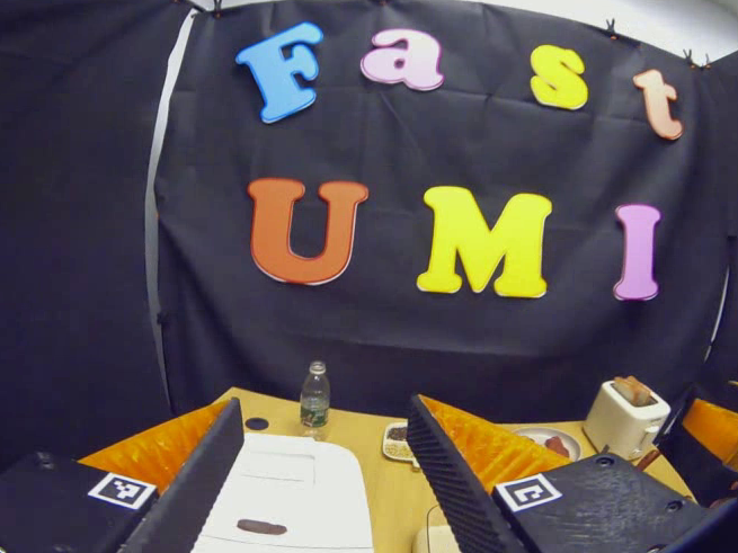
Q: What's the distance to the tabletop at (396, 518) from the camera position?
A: Approximately 45.7 centimetres
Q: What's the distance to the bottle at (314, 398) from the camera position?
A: Approximately 64.4 centimetres
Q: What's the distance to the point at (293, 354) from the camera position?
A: Approximately 91.2 centimetres
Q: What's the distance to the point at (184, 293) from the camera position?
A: Approximately 93.4 centimetres
